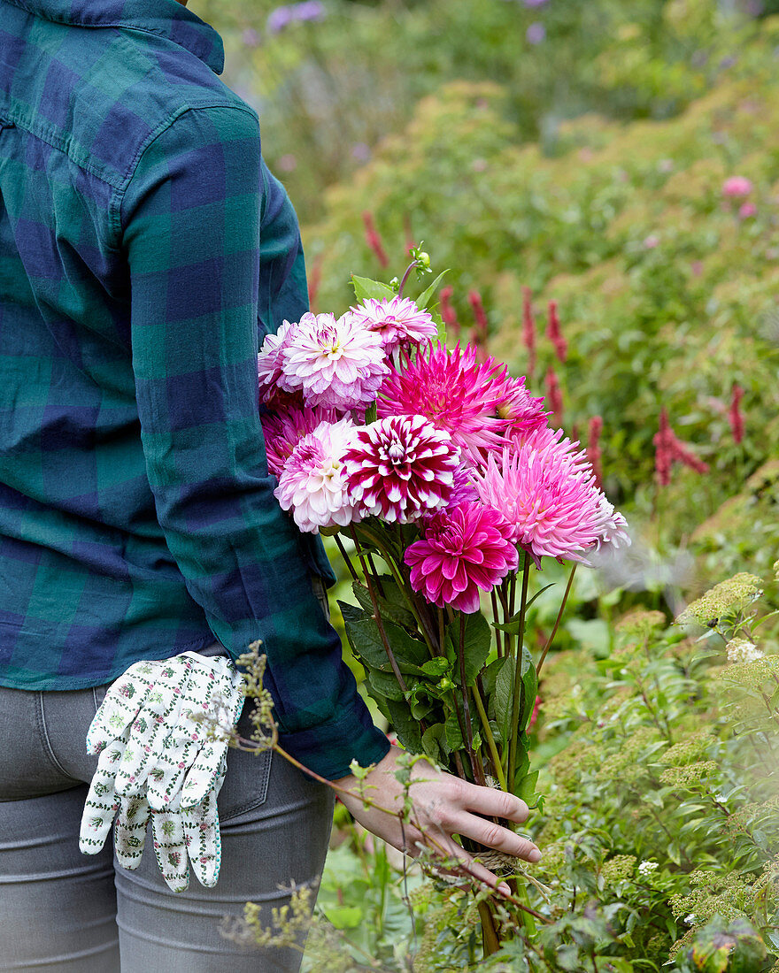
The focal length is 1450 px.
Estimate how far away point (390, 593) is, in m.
1.26
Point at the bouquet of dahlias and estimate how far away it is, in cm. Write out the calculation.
Position in the image: (428, 517)
Edge pixels: (356, 279), (526, 800)
Apparent size = √((526 - 356)² + (800 - 279)²) = 548 px
Real size ≈ 45.5 cm
Depth = focal length × real size / apparent size = 1450 × 45.5 / 548 = 120.4 cm
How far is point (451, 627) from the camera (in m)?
1.24
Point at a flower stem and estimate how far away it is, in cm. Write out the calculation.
Position in the image: (518, 678)
Edge pixels: (510, 791), (526, 552)
Apparent size = √((526 - 510)² + (791 - 552)²) = 240 px
Real size ≈ 20.8 cm
Depth = focal length × real size / apparent size = 1450 × 20.8 / 240 = 125.7 cm
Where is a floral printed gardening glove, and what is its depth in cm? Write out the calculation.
Position in the image: (163, 765)
Edge pixels: (168, 885), (178, 655)
Apparent size = √((178 - 168)² + (885 - 655)²) = 230 px
Real size ≈ 18.7 cm
Depth = focal length × real size / apparent size = 1450 × 18.7 / 230 = 117.9 cm
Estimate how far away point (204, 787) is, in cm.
116.9
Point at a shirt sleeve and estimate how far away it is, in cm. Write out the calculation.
Position in the image: (223, 427)
Edge pixels: (165, 130), (311, 768)
Apparent size = √((311 - 165)² + (768 - 130)²) = 654 px
Real size ≈ 51.3 cm
Depth = focal length × real size / apparent size = 1450 × 51.3 / 654 = 113.7 cm
